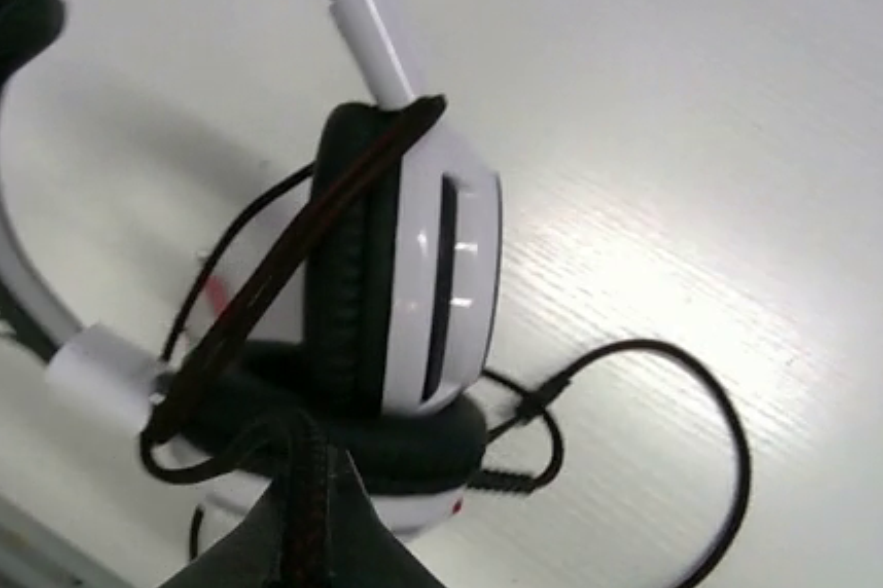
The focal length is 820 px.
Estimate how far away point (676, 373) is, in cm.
35.7
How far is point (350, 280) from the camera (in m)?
0.22
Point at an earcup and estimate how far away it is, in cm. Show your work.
Position in the image: (408, 455)
Endpoints: (212, 390), (482, 456)
Size in the image = sqrt((482 - 212)**2 + (456 - 390)**2) = 278 px
True size ~ 7.9 cm
Distance = focal length * true size / size in the image = 820 * 7.9 / 278 = 23.3 cm
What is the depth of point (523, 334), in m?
0.36
